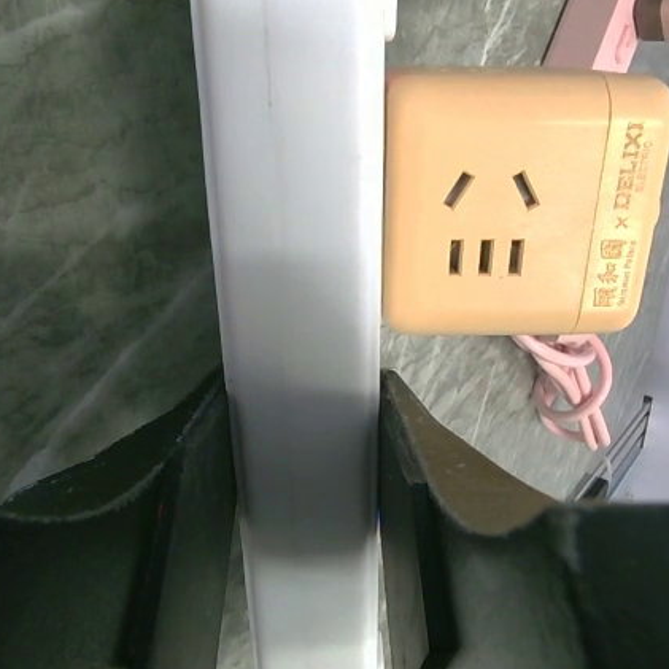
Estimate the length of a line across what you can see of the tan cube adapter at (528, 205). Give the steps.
Real span: about 5.5 cm
Edge pixels: (526, 333), (531, 70)
Span in pixels = sqrt((531 - 526)^2 + (333 - 70)^2) = 263 px
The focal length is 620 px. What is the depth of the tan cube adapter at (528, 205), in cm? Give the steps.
Depth = focal length * real span / span in pixels = 620 * 5.5 / 263 = 13.0 cm
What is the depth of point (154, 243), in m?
0.156
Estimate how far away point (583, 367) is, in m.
0.356
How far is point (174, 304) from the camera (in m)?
0.165
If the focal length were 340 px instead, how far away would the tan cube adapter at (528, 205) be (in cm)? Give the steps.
Depth = focal length * real span / span in pixels = 340 * 5.5 / 263 = 7.1 cm
